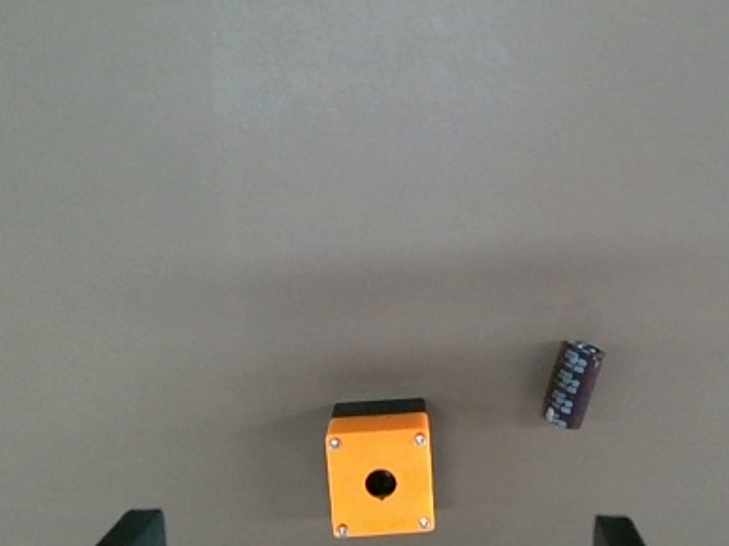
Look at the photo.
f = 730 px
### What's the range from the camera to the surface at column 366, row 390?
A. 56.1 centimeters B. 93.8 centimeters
A. 56.1 centimeters

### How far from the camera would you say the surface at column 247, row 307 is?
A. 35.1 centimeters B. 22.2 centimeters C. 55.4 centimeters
C. 55.4 centimeters

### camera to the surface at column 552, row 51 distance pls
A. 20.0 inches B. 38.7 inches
A. 20.0 inches

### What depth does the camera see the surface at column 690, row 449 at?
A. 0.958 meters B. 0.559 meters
B. 0.559 meters

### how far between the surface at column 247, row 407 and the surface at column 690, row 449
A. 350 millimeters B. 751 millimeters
A. 350 millimeters

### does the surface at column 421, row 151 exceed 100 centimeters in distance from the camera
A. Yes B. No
B. No

